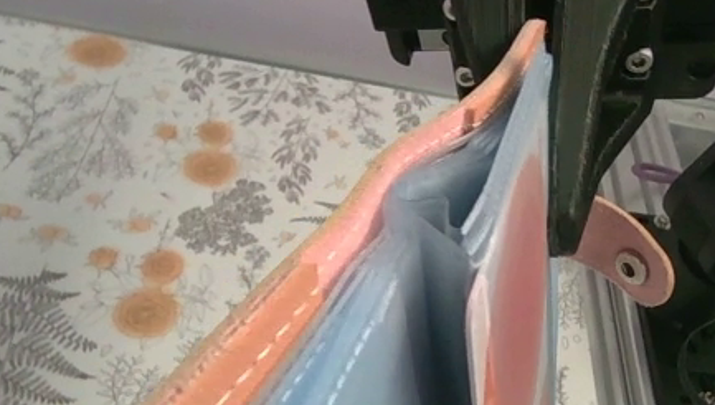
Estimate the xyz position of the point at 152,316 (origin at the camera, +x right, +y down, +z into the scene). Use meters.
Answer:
(-0.134, 0.077, 0.499)

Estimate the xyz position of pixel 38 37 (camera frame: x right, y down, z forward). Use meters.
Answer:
(-0.274, -0.142, 0.691)

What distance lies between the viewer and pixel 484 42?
0.147 metres

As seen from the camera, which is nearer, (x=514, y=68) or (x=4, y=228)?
(x=514, y=68)

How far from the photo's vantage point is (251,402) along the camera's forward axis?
0.241 ft

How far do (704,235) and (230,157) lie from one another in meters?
0.375

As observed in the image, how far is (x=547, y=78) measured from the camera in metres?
0.134

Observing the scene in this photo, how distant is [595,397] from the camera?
19.18 inches

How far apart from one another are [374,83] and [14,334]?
0.386 m

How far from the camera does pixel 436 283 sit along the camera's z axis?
9.4cm

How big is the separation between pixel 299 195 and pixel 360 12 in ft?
0.818

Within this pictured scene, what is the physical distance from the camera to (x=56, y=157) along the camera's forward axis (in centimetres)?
59.1

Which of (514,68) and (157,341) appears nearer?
(514,68)

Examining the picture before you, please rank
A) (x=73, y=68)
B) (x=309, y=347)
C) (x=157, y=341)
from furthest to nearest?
(x=73, y=68) > (x=157, y=341) > (x=309, y=347)

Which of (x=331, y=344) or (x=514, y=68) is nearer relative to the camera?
(x=331, y=344)

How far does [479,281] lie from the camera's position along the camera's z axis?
0.092 metres

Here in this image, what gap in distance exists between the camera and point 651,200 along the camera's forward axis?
2.096 feet

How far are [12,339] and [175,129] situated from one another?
220 millimetres

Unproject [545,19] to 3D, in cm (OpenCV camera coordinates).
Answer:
(4.1, -4.0, 15.6)

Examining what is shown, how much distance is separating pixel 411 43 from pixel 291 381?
0.149m

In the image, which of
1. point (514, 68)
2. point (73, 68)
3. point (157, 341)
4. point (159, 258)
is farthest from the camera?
point (73, 68)

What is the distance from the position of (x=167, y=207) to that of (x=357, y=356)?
506 mm

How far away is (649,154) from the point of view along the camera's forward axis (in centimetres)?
68.8
